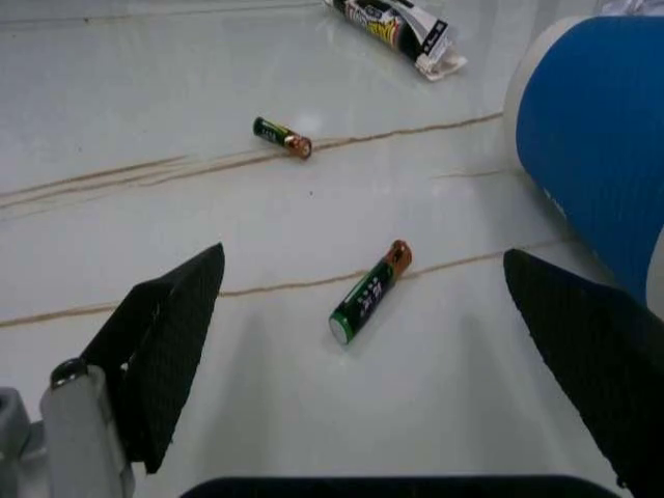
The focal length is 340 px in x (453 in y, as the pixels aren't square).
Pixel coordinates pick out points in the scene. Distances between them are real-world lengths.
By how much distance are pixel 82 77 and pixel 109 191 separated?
6.98 inches

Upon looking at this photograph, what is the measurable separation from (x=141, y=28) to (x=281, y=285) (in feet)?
1.236

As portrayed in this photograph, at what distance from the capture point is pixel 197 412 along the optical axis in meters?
0.113

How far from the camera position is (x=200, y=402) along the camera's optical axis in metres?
0.115

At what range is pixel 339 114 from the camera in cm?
23.9

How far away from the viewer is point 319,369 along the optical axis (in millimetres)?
121

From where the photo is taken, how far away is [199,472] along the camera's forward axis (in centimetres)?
10.2

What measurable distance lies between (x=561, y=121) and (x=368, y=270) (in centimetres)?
9.2

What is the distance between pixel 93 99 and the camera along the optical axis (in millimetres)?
273

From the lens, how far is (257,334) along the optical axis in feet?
0.429

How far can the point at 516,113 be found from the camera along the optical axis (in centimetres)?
16.7

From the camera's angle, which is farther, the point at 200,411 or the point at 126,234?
the point at 126,234

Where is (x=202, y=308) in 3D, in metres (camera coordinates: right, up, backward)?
(-0.039, -0.014, -0.103)

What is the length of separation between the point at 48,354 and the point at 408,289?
0.144 metres

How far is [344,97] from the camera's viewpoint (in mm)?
256

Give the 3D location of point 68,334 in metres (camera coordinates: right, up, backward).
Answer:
(-0.105, -0.026, -0.133)

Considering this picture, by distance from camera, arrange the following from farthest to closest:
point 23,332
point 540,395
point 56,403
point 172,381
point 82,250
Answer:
point 82,250 → point 23,332 → point 540,395 → point 172,381 → point 56,403

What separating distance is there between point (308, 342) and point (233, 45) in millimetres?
293

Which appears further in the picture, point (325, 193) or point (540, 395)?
point (325, 193)

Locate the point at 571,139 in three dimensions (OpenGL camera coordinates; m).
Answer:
(0.095, 0.033, -0.132)

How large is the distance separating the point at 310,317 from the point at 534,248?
0.105m

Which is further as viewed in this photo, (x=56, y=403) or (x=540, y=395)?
(x=540, y=395)

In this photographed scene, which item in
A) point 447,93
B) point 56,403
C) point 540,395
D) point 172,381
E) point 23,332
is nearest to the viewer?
point 56,403
